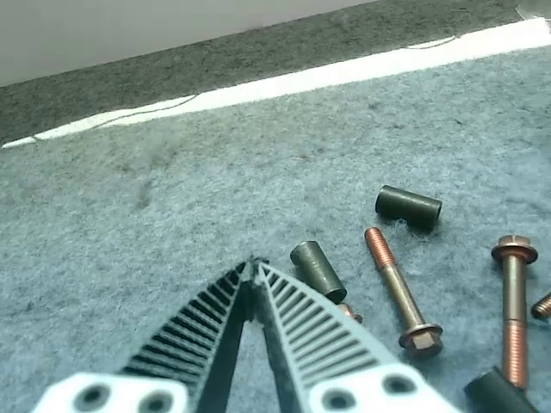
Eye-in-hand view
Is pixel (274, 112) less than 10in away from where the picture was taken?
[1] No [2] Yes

1

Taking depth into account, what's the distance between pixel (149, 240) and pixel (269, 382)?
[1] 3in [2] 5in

2

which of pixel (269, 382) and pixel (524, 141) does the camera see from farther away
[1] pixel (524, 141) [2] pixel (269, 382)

1

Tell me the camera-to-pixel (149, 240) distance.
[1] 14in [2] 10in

2

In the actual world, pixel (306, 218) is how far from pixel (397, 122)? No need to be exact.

4in

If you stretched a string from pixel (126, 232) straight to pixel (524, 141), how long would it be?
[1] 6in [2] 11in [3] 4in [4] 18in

2

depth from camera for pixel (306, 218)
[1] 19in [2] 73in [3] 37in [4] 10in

4

